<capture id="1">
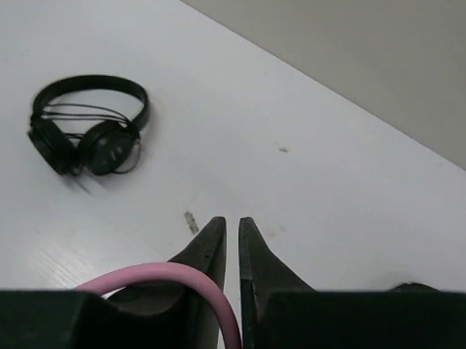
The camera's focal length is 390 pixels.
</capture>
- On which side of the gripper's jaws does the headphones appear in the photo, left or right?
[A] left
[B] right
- A
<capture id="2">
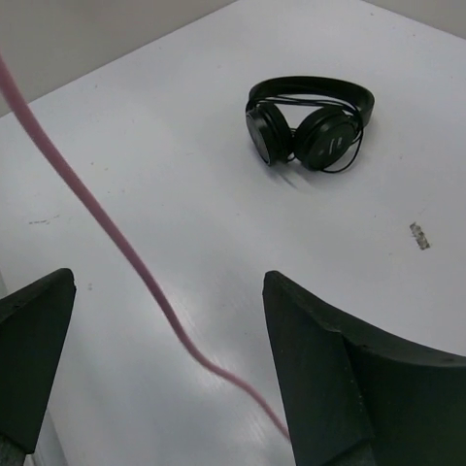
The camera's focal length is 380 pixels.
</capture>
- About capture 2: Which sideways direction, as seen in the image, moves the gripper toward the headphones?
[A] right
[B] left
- A
